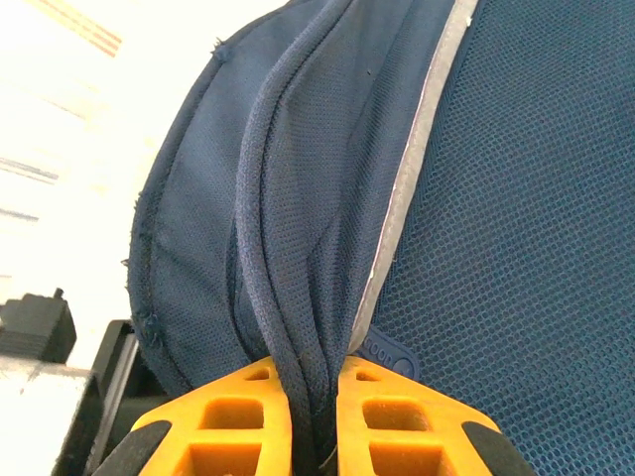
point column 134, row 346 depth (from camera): 0.14 m
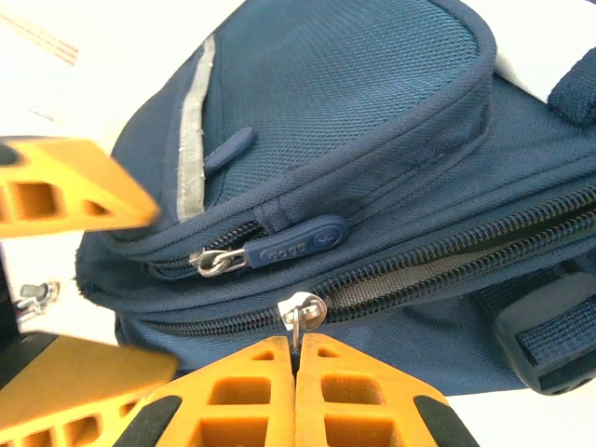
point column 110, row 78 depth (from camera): 0.53 m
